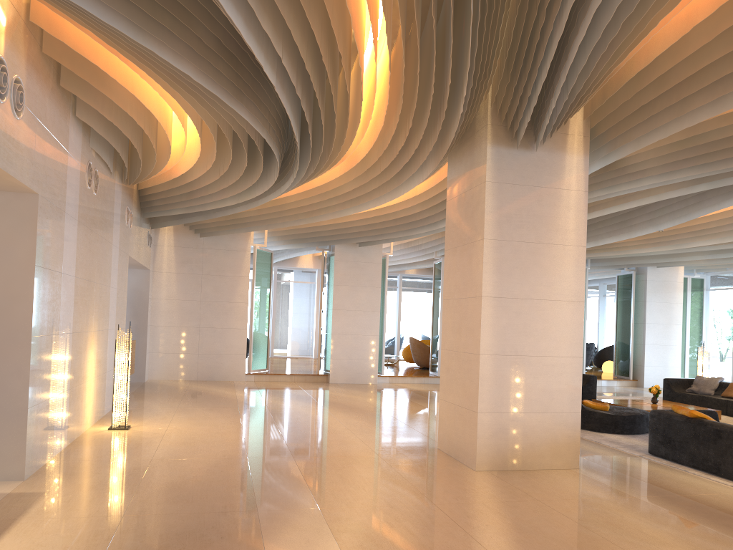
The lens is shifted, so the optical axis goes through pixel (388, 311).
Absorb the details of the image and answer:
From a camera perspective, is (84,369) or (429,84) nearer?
(429,84)

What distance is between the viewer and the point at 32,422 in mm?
5902

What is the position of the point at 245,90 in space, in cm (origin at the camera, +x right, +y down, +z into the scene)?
(-136, -210, 603)

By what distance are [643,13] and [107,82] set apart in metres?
5.28

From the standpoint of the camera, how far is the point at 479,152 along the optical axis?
709 centimetres

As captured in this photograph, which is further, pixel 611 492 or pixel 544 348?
pixel 544 348

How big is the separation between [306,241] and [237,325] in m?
2.78

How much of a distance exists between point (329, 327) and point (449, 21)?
1114 centimetres

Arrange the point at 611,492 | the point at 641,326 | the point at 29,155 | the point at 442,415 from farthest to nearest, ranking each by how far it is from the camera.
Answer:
the point at 641,326 > the point at 442,415 > the point at 611,492 > the point at 29,155

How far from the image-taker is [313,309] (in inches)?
933

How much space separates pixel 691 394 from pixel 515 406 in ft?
26.6

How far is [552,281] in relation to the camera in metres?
7.06

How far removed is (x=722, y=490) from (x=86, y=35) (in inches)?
299

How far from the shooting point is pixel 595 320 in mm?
25603

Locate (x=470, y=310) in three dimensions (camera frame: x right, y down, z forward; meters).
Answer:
(0.92, -0.01, 7.14)

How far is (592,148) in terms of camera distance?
749 cm

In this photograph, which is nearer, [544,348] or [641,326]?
[544,348]

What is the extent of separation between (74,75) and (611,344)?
21.9 metres

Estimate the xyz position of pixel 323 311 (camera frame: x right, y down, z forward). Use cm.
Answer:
(-242, 1, 2380)

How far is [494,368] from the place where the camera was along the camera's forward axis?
6.87m

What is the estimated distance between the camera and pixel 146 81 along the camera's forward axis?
23.7 ft

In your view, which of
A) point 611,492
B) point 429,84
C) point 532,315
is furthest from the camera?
point 532,315

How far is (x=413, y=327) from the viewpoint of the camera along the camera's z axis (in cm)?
2468
